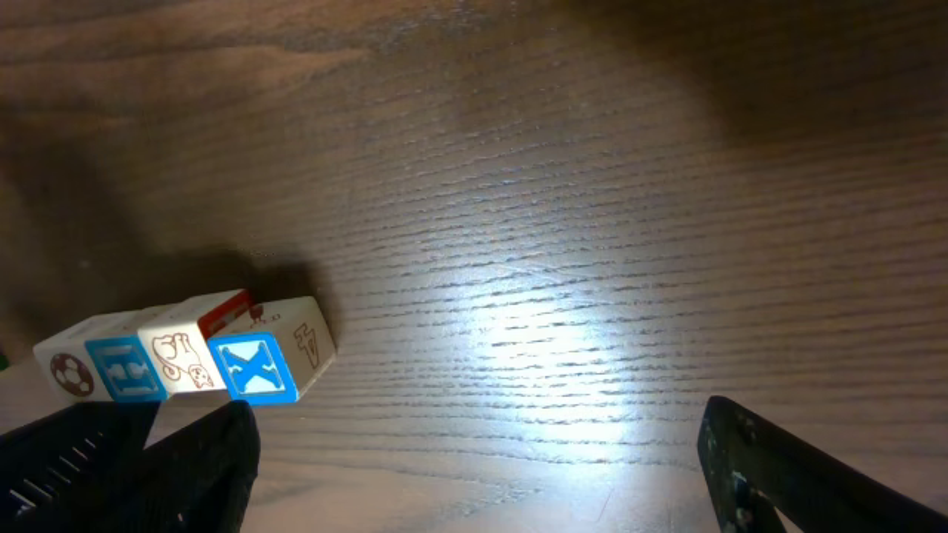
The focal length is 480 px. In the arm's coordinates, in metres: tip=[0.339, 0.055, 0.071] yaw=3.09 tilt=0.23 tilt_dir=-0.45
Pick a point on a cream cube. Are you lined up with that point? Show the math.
Cream cube: at (274, 348)
Spot straight below the gripper: (518, 287)
Gap right in the image ≈ -0.081 m
Gap up in the image ≈ -0.020 m
Image right, in the arm's axes = (cos(yaw), sin(yaw)) = (cos(3.09), sin(3.09)) = (-0.999, 0.052)
Image up, in the arm's axes = (-sin(yaw), cos(yaw)) = (-0.052, -0.999)
Move = gap right · image right + gap up · image up = -0.081 · (-0.999, 0.052) + (-0.020) · (-0.052, -0.999) = (0.082, 0.016) m
Target = tip + move = (0.339, 0.055) + (0.082, 0.016) = (0.421, 0.071) m
Length of the move = √(0.082² + 0.016²) = 0.084 m
Lined up (within 0.02 m)? 0.084 ≥ 0.02, so no
